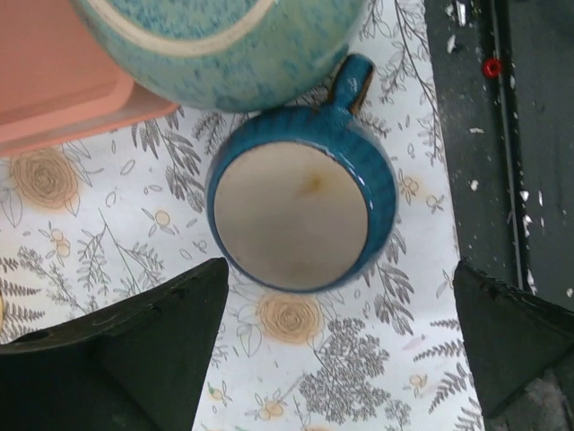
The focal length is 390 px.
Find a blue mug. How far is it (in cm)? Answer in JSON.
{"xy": [303, 188], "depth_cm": 14.8}
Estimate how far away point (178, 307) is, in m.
0.10
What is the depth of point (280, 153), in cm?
14.5
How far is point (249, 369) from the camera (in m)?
0.26
